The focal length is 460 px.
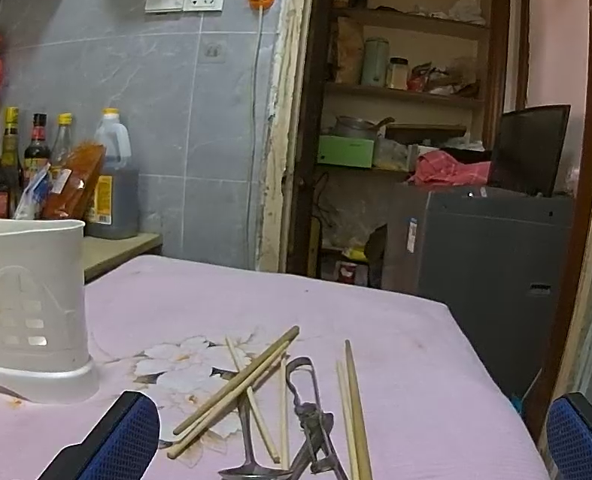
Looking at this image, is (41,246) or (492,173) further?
(492,173)

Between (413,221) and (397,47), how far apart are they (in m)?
1.138

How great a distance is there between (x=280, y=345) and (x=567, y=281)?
0.831 meters

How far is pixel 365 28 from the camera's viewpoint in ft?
6.719

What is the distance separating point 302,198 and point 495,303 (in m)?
0.775

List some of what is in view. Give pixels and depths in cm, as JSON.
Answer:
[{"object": "doorway", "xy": [452, 76], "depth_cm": 201.1}, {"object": "white perforated utensil holder", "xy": [4, 313], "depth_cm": 28.9}]

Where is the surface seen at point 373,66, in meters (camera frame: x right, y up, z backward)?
(0.346, 0.816, -2.040)

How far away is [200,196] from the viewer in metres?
0.911

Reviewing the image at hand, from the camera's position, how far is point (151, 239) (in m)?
0.883

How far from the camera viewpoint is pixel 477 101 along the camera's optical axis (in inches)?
77.99

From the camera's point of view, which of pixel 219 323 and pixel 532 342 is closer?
pixel 219 323

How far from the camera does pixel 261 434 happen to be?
29.8 centimetres

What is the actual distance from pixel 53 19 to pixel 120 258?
617 mm

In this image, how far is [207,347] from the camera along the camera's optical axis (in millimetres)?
420

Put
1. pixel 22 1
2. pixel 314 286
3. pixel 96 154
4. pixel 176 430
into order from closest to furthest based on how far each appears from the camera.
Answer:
1. pixel 176 430
2. pixel 314 286
3. pixel 96 154
4. pixel 22 1

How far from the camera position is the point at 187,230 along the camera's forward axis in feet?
3.033

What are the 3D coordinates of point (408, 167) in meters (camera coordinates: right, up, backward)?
(0.500, 0.330, -2.015)

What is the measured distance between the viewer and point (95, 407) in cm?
30.2
